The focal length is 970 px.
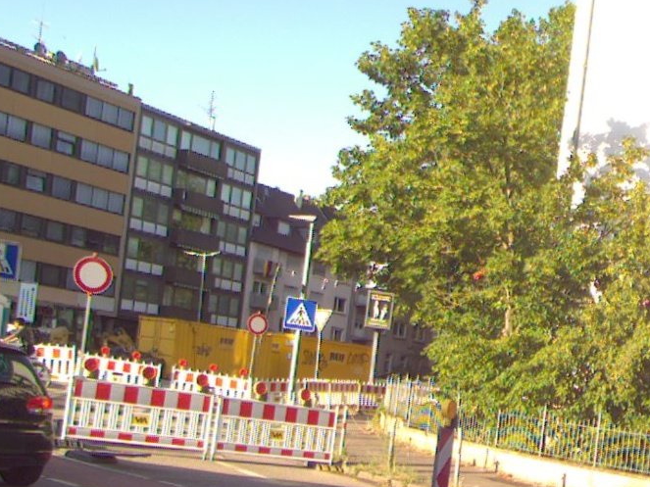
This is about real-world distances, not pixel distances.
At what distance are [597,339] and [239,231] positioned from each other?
66.5 m

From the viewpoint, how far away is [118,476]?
1290 cm

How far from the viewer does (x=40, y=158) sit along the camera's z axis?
69457 millimetres

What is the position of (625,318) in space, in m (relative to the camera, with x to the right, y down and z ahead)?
(5.46, 1.24, 17.17)

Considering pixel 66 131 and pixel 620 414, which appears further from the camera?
pixel 66 131

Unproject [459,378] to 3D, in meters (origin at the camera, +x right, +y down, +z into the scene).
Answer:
(2.88, 2.80, 20.92)

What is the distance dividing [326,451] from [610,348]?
6004 mm

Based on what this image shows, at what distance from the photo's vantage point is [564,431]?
17.7 metres

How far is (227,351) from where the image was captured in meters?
47.6

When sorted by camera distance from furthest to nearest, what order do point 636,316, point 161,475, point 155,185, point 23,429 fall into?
point 155,185
point 636,316
point 161,475
point 23,429

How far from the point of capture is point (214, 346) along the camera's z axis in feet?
154

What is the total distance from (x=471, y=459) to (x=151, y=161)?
2354 inches

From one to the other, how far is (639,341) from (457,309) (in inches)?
321

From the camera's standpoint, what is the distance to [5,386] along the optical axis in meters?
10.3

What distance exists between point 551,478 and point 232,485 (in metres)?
6.19

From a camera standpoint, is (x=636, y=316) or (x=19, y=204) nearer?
(x=636, y=316)

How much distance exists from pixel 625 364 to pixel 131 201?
6189 centimetres

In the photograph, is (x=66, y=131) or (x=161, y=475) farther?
(x=66, y=131)

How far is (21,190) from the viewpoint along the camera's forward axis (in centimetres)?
6844

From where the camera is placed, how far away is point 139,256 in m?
75.0

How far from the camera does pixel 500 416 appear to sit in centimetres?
1852

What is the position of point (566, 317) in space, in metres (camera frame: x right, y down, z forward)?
(4.58, 1.30, 18.14)

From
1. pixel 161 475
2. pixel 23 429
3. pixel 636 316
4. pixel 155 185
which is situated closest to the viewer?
pixel 23 429
